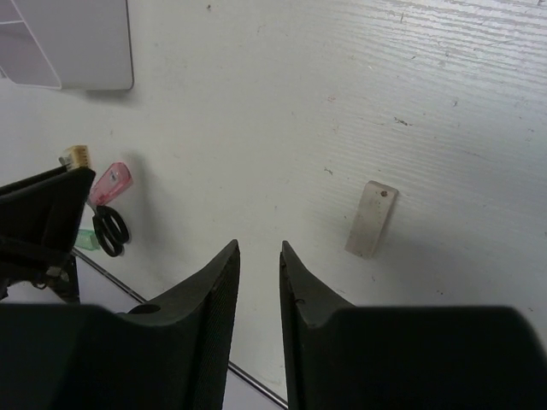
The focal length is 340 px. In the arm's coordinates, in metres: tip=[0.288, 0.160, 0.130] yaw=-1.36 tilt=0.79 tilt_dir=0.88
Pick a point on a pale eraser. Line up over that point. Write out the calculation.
Pale eraser: at (379, 196)
Spot straight below the gripper: (351, 194)
Gap right in the picture ≈ 0.023 m
Gap up in the picture ≈ 0.004 m
Picture right, in the arm's axes = (cos(yaw), sin(yaw)) = (cos(-1.36), sin(-1.36)) = (0.209, -0.978)
Picture up, in the arm's axes = (-sin(yaw), cos(yaw)) = (0.978, 0.209)
Move = gap right · picture right + gap up · picture up = 0.023 · (0.209, -0.978) + 0.004 · (0.978, 0.209) = (0.009, -0.022) m
Target = tip + move = (0.288, 0.160) + (0.009, -0.022) = (0.297, 0.138) m
Distance to move = √(0.009² + (-0.022)²) = 0.024 m
Lined up before the move (within 0.02 m)? 0.024 ≥ 0.02, so no
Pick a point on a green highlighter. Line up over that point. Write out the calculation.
Green highlighter: at (86, 239)
Spot straight below the gripper: (351, 194)
Gap right in the picture ≈ -0.362 m
Gap up in the picture ≈ -0.113 m
Picture right, in the arm's axes = (cos(yaw), sin(yaw)) = (cos(-1.36), sin(-1.36)) = (0.209, -0.978)
Picture up, in the arm's axes = (-sin(yaw), cos(yaw)) = (0.978, 0.209)
Move = gap right · picture right + gap up · picture up = -0.362 · (0.209, -0.978) + (-0.113) · (0.978, 0.209) = (-0.186, 0.330) m
Target = tip + move = (0.288, 0.160) + (-0.186, 0.330) = (0.102, 0.490) m
Distance to move = √((-0.186)² + 0.330²) = 0.379 m
Lined up before the move (within 0.02 m)? 0.379 ≥ 0.02, so no
